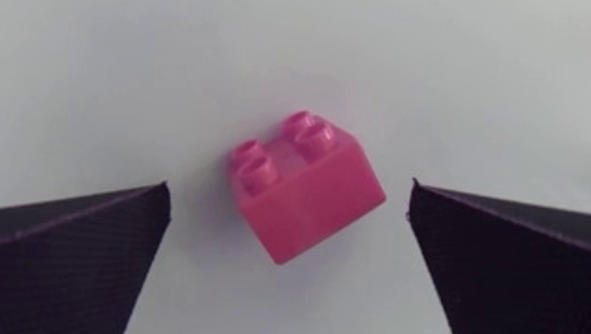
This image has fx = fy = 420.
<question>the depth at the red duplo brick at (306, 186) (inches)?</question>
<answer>Its depth is about 4.1in.</answer>
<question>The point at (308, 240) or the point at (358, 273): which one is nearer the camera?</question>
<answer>The closer one is the point at (308, 240).</answer>
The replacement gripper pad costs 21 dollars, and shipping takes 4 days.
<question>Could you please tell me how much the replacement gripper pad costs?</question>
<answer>The replacement gripper pad costs 21 dollars.</answer>
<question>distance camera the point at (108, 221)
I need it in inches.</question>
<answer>Estimated at 3.4in.</answer>
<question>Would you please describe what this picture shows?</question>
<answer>A pinkish-red toy brick with studs lies on a pale surface between two dark gripper fingers.</answer>
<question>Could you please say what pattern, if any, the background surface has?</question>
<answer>Plain, with no clear pattern</answer>
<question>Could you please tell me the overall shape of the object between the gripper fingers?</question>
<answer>It is a boxy block with round studs on one side.</answer>
